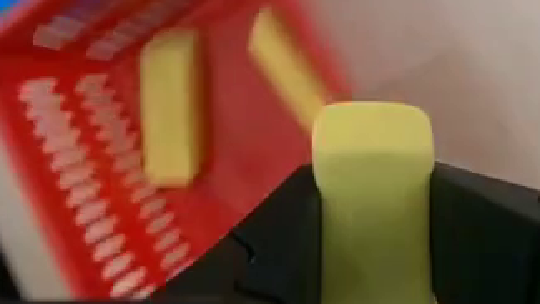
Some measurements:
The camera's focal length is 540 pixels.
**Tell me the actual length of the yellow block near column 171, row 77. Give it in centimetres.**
6 centimetres

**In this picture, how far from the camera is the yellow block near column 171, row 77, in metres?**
0.21 metres

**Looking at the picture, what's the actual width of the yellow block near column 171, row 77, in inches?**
1 inch

